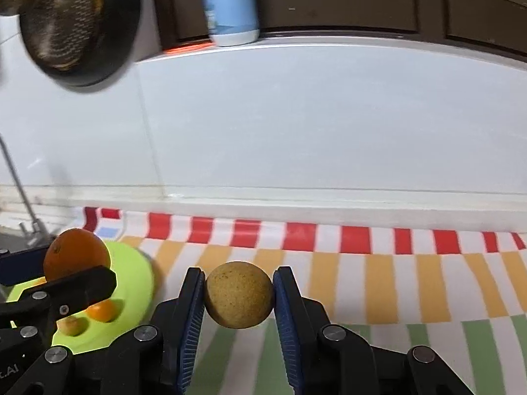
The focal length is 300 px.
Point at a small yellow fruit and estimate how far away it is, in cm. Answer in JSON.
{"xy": [238, 292], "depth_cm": 10.9}
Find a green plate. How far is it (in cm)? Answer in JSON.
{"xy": [131, 268], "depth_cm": 36.3}
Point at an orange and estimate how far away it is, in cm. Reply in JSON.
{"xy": [77, 250], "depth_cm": 14.7}
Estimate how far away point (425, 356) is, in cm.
6.2
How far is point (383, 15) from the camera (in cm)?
31.4
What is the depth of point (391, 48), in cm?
27.9
